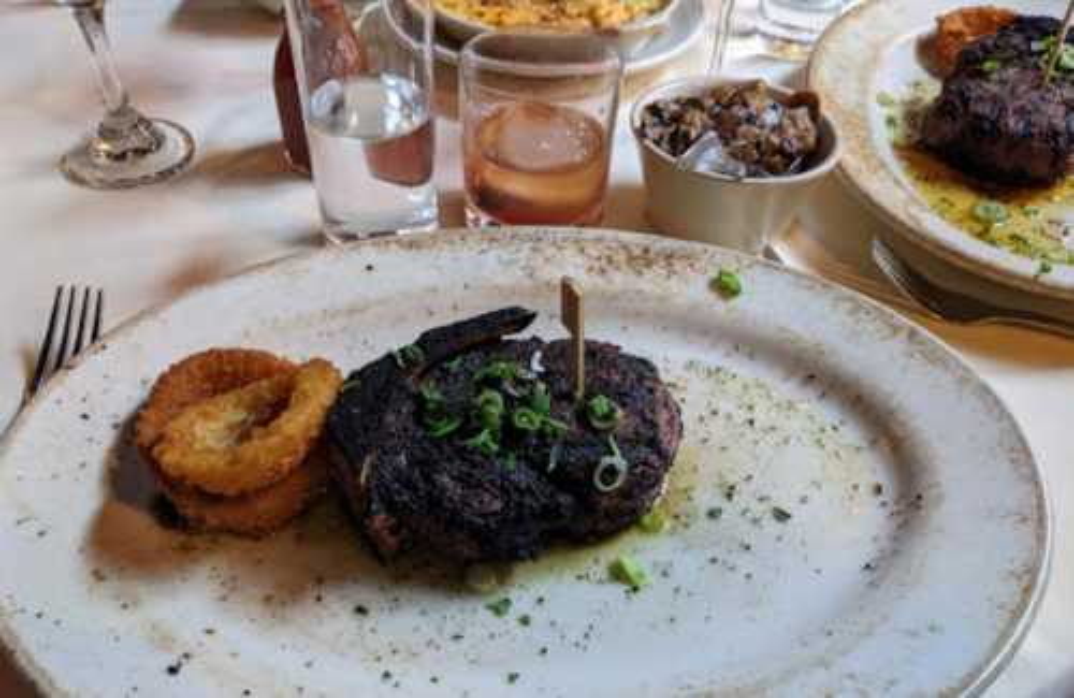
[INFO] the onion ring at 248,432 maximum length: 7 centimeters
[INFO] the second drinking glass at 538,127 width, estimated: 7 centimeters
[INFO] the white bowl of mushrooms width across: 9 centimeters
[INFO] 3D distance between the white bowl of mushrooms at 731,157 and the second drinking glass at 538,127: 9 centimeters
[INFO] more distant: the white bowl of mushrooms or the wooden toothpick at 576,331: The white bowl of mushrooms
